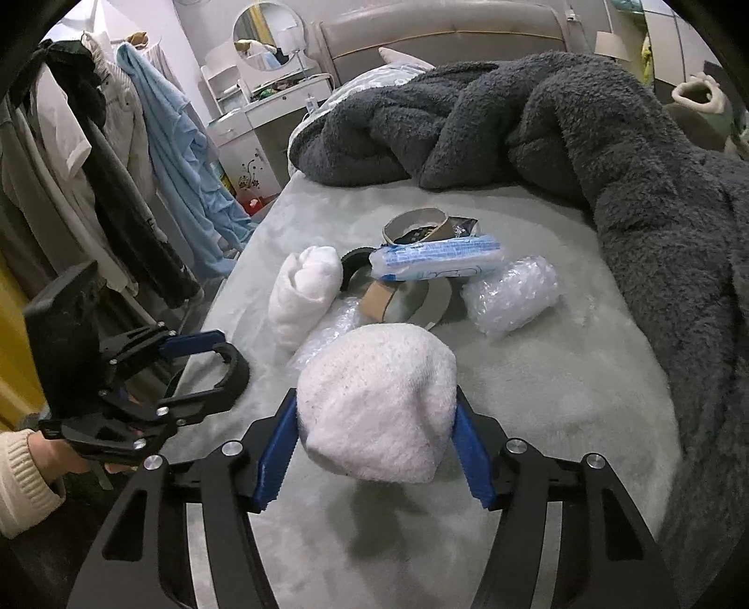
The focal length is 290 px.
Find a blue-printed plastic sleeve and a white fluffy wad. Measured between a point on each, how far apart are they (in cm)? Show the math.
Blue-printed plastic sleeve: pixel (435, 262), depth ≈ 14.8 cm
White fluffy wad: pixel (379, 402), depth ≈ 9.2 cm
Gap across the image ≈ 6.4 cm
Depth gap = 14.8 − 9.2 = 5.6 cm
Total distance = √(gap across the image² + depth gap²) = √(6.4² + 5.6²) = 8.5 cm
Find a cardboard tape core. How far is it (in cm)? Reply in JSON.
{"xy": [416, 225], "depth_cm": 23.4}
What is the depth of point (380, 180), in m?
0.364
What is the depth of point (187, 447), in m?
0.167
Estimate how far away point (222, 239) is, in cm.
121.2
